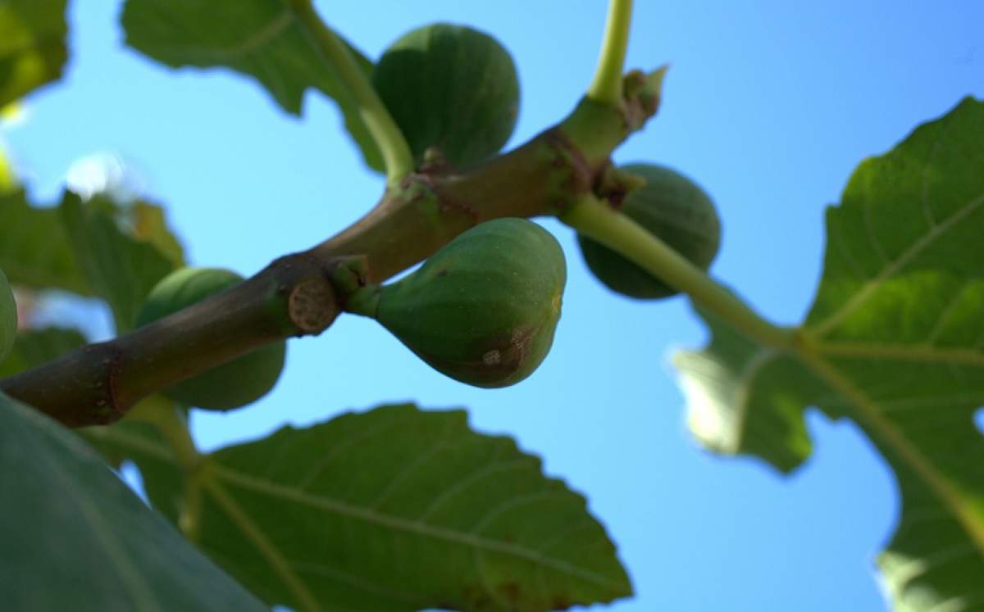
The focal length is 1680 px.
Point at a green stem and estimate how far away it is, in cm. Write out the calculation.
Location: (670, 267)
Endpoints: (571, 206), (790, 346)
Apparent size = √((790 − 571)² + (346 − 206)²) = 260 px
Actual size ≈ 6.2 cm
Depth = focal length × actual size ÷ apparent size = 1680 × 6.2 ÷ 260 = 40.1 cm
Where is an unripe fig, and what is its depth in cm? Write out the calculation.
Location: (477, 303)
Endpoints: (390, 331), (566, 275)
Apparent size = √((566 − 390)² + (331 − 275)²) = 185 px
Actual size ≈ 3.6 cm
Depth = focal length × actual size ÷ apparent size = 1680 × 3.6 ÷ 185 = 32.7 cm
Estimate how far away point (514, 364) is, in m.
0.33
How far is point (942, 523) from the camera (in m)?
0.50
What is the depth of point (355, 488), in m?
0.43
